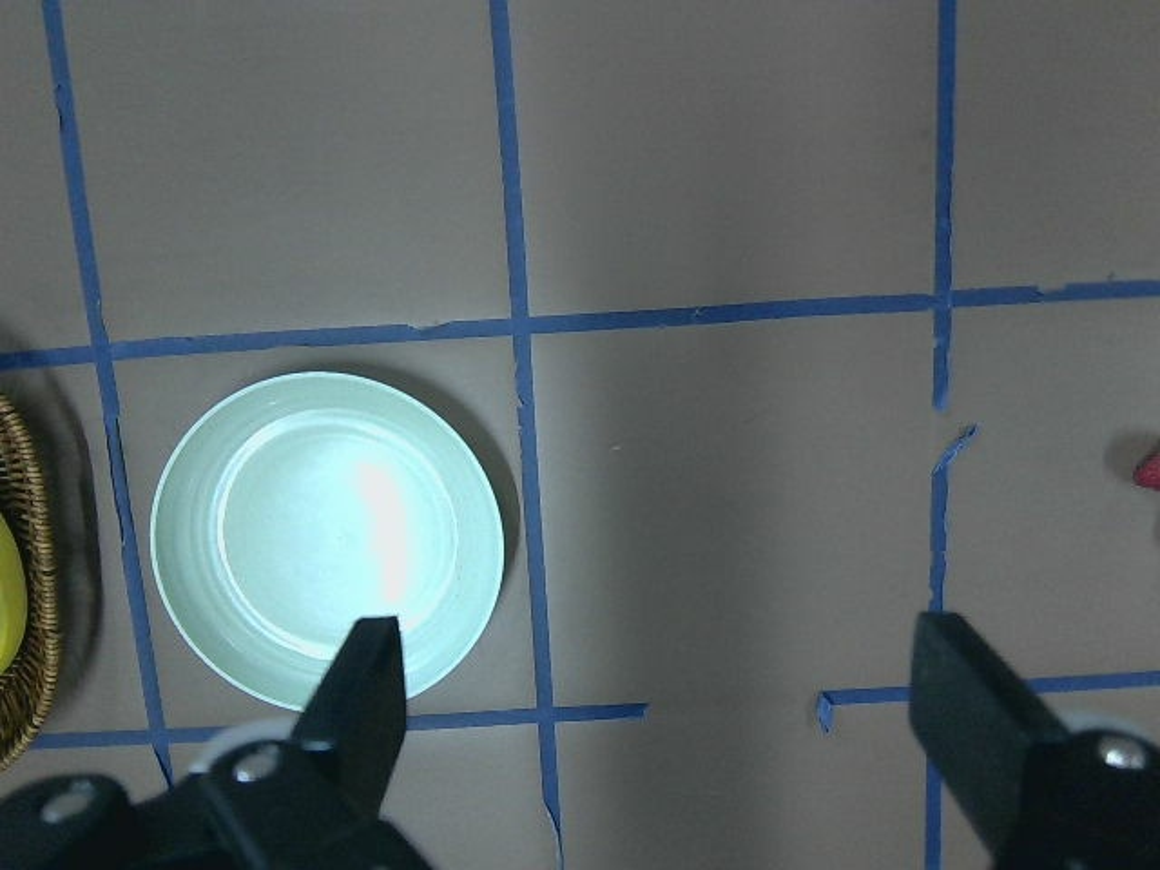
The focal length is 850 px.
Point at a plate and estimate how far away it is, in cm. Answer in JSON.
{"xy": [319, 502], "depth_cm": 49.2}
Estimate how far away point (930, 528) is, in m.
0.502
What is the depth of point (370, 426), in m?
0.481
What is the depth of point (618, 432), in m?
0.490
